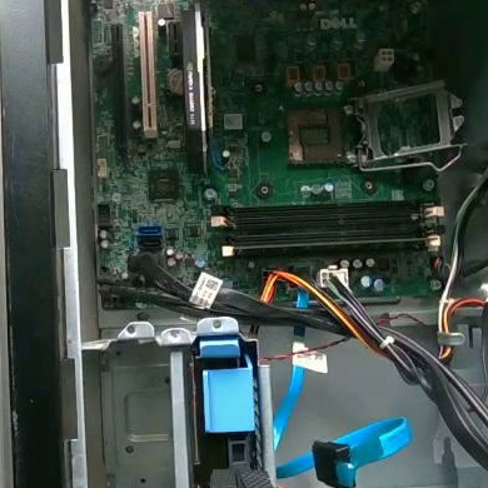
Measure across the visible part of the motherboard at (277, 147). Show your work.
Real size ≈ 24.9 cm
Edges: (95, 147), (459, 147)
Size in pixels = 459 - 95 = 364 px
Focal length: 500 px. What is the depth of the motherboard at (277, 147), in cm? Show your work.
Distance from the camera = focal length × real size / size in pixels = 500 × 24.9 / 364 = 34.2 cm
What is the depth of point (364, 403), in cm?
36.5
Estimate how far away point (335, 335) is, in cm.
31.3
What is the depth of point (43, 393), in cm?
19.0
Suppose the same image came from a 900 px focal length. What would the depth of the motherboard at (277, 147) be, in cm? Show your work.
Distance from the camera = focal length × real size / size in pixels = 900 × 24.9 / 364 = 61.6 cm
